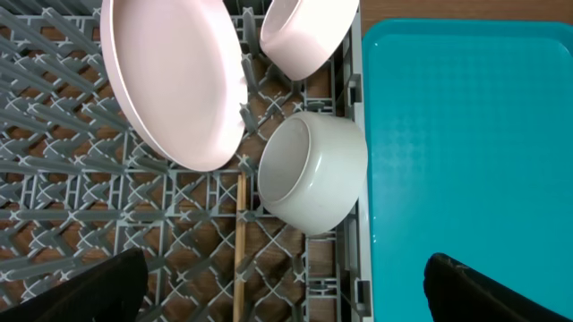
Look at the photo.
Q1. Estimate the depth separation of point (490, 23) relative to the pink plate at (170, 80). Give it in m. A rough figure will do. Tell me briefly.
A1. About 0.12 metres further away.

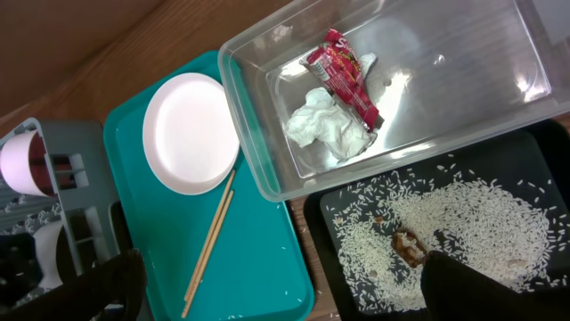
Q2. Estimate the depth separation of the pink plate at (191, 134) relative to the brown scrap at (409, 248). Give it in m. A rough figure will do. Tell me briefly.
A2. About 0.13 metres further away.

